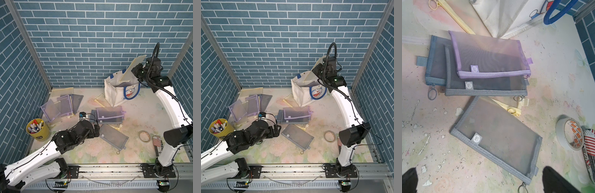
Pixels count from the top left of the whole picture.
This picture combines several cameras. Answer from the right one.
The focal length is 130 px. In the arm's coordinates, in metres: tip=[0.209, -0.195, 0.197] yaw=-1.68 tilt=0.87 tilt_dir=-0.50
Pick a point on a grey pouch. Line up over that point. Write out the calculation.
Grey pouch: at (497, 140)
Going straight down, the gripper lands at: (441, 151)
Offset right in the picture ≈ 0.130 m
Offset up in the picture ≈ 0.020 m
Picture right, in the arm's axes = (cos(yaw), sin(yaw)) = (cos(-1.68), sin(-1.68)) = (-0.109, -0.994)
Picture up, in the arm's axes = (-sin(yaw), cos(yaw)) = (0.994, -0.109)
Move = offset right · picture right + offset up · picture up = 0.130 · (-0.109, -0.994) + 0.020 · (0.994, -0.109) = (0.006, -0.131) m
Target = tip + move = (0.209, -0.195) + (0.006, -0.131) = (0.215, -0.326) m
Distance to move = √(0.006² + (-0.131)²) = 0.131 m
Lined up before moving (within 0.02 m)? 0.131 ≥ 0.02, so no
